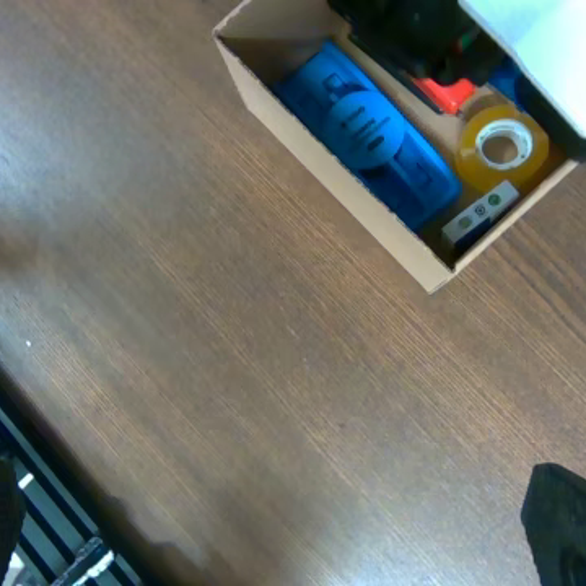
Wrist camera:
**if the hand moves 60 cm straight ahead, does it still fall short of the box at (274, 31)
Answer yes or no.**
No

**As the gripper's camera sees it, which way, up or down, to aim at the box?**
up

